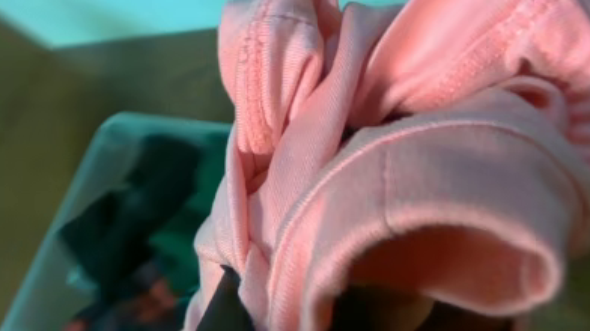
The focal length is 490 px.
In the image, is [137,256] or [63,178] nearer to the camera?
[137,256]

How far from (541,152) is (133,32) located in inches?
34.29

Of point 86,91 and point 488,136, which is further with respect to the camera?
point 86,91

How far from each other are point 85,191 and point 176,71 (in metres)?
0.292

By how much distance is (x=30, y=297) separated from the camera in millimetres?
500

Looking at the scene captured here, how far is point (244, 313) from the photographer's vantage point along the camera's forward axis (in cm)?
7.6

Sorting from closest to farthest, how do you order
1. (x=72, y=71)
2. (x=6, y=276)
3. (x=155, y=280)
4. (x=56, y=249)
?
1. (x=155, y=280)
2. (x=56, y=249)
3. (x=6, y=276)
4. (x=72, y=71)

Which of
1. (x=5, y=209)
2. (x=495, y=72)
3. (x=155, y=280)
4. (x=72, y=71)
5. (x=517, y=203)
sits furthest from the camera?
(x=72, y=71)

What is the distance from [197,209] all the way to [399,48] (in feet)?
1.072

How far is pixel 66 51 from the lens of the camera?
1020mm

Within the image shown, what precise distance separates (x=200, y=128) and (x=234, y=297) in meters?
0.382

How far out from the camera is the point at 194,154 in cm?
46.6

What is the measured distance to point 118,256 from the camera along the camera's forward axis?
454 millimetres

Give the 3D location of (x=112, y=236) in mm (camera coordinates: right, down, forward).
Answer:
(-174, 67, 469)

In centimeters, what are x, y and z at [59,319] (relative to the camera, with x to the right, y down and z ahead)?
(-24.4, 15.9, 51.5)

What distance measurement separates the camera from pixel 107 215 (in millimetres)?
496

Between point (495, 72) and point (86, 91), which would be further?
point (86, 91)

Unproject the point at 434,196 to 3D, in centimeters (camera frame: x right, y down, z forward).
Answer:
(2.4, 0.5, 8.6)

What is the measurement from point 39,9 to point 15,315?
62.6 centimetres

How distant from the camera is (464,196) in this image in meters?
0.086

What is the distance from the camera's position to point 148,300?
0.420m

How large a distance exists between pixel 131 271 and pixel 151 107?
0.366 meters

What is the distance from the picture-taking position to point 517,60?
4.29 inches
